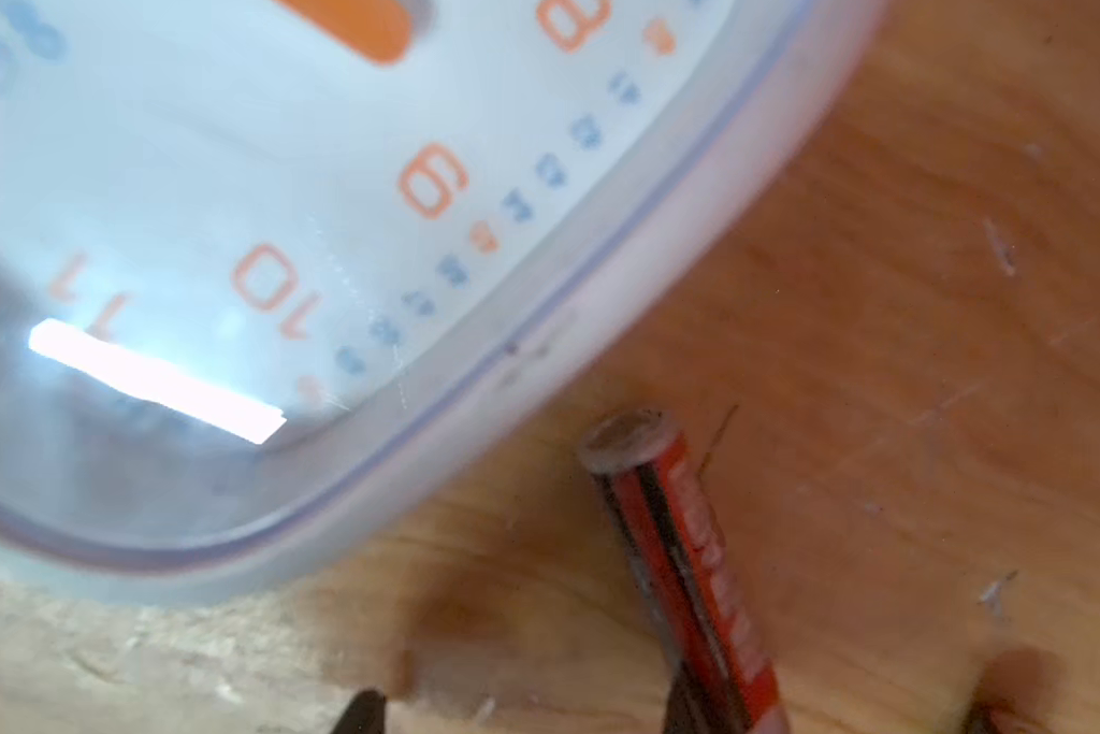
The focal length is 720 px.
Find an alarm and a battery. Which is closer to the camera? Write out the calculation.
Alarm: at (158, 78), depth ≈ 5.5 cm
Battery: at (637, 455), depth ≈ 8.9 cm
Compare the depths: 5.5 < 8.9
Closer: alarm
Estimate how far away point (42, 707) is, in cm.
9.9
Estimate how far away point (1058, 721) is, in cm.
11.3
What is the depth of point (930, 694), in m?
0.110
